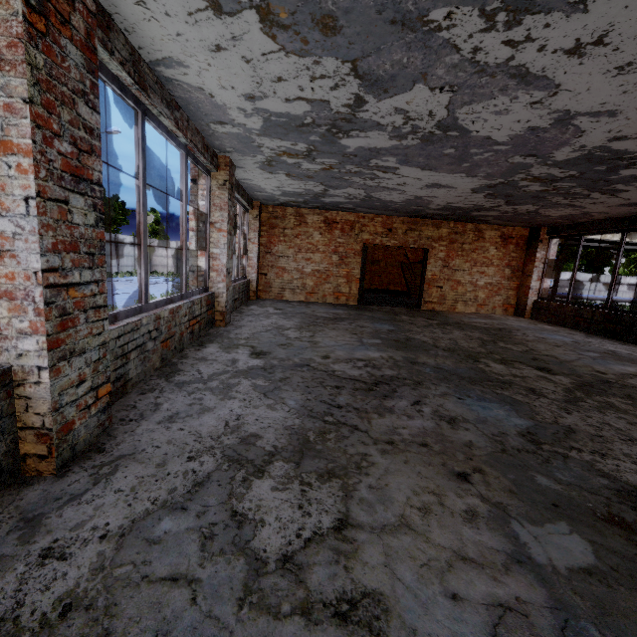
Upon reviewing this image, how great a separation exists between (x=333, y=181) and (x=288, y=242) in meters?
4.28

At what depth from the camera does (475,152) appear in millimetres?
4770

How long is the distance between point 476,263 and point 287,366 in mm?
9957

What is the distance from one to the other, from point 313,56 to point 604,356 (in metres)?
7.40

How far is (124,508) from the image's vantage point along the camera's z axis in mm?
1763

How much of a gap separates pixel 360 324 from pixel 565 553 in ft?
20.2

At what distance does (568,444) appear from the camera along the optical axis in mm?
2820

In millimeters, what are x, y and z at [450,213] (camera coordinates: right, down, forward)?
(4073, -3243, 9836)

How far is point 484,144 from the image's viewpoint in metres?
4.45

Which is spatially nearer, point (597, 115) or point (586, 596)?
point (586, 596)

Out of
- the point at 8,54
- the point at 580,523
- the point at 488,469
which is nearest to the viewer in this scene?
the point at 8,54

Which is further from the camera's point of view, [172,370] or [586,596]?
[172,370]

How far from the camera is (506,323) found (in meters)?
9.72

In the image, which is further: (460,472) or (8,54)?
(460,472)

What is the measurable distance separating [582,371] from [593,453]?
314 centimetres

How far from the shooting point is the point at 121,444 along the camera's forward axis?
233 centimetres

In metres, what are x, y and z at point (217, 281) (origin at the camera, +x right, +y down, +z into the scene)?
(-1.97, -0.73, 6.21)

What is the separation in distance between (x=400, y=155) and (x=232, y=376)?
4.28 meters

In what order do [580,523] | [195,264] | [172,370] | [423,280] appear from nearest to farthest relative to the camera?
[580,523], [172,370], [195,264], [423,280]

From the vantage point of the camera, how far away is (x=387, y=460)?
2.38 metres

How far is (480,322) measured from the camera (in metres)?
9.52

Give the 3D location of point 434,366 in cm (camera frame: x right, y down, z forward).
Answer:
(175, 73, 481)

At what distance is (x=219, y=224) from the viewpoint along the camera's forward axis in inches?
237
